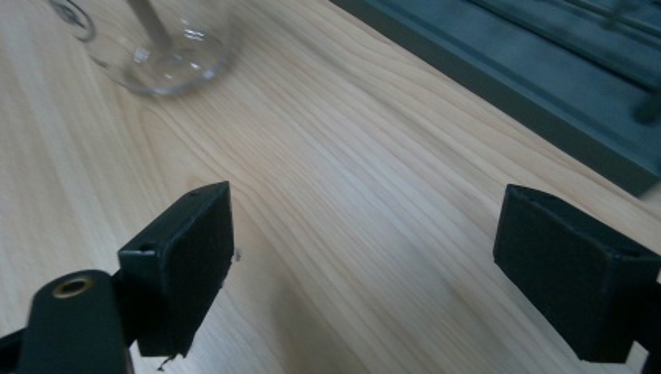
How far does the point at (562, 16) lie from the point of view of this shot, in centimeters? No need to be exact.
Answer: approx. 15 cm
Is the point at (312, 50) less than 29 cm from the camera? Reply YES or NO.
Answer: YES
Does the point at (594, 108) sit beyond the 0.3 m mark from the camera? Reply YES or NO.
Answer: NO
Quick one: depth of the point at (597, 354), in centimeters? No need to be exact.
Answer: approx. 6 cm
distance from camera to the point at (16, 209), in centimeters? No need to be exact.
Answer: approx. 15 cm
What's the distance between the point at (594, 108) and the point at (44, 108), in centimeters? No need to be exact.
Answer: approx. 26 cm
